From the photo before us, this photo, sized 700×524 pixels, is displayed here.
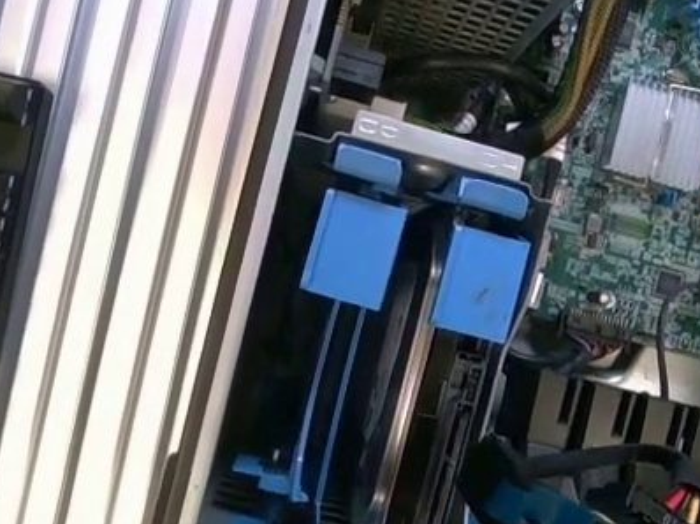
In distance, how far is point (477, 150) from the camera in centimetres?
17.7

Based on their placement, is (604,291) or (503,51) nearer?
(503,51)

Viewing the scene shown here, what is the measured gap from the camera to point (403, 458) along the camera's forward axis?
0.18 meters

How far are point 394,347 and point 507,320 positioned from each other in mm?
35

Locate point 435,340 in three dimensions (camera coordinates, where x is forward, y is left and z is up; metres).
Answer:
(0.179, -0.022, -0.020)

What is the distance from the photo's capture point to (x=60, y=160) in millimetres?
326

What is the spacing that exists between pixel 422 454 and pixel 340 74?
4.09 inches

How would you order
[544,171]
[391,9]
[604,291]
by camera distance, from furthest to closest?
1. [604,291]
2. [544,171]
3. [391,9]

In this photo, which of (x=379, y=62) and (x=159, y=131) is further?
(x=159, y=131)

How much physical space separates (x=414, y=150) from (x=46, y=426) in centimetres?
24.2

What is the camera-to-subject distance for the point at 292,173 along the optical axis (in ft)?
0.59

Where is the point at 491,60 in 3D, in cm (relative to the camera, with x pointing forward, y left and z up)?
(23.2, -4.7, 6.6)

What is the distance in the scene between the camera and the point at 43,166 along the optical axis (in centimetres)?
32.5

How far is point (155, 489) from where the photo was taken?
0.32m

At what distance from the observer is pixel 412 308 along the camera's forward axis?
0.619 ft

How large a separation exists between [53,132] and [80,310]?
83 mm

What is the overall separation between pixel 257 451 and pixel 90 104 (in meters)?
0.20

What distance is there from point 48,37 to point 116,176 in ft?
0.23

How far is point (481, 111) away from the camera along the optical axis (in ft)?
1.06

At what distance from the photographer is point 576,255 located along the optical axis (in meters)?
0.32

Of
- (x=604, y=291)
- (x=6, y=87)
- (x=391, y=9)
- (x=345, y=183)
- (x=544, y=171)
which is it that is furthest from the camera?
(x=604, y=291)

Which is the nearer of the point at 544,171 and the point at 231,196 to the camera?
the point at 544,171

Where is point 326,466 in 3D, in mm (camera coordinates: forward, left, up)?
(210, 7, -63)
